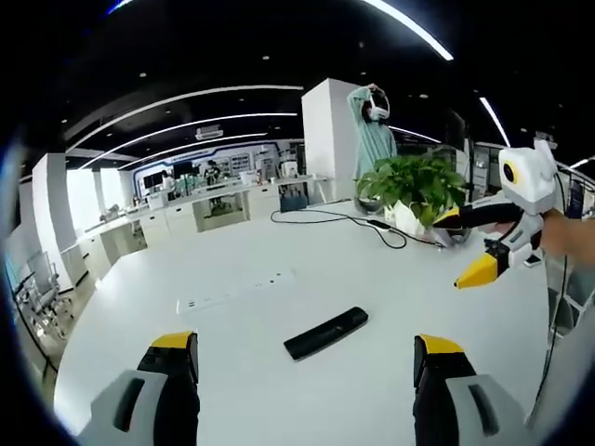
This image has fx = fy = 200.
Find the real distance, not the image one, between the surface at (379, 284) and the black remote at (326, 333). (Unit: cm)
18 centimeters
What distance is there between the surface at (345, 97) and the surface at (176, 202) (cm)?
315 centimeters
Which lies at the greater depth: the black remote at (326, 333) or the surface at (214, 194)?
the surface at (214, 194)
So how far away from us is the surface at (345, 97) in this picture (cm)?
265 centimeters
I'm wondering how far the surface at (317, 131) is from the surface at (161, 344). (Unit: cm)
365 centimeters
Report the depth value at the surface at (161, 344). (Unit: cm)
7 centimeters
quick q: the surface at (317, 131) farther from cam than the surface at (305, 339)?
yes
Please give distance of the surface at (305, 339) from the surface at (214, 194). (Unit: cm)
267 centimeters
